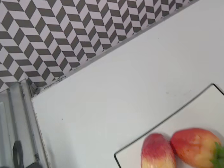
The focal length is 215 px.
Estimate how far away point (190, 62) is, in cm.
45.7
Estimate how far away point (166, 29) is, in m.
0.529
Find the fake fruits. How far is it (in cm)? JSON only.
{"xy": [196, 148], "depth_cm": 32.1}
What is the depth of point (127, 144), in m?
0.377
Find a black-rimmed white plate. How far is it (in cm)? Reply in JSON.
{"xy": [165, 125], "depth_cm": 38.4}
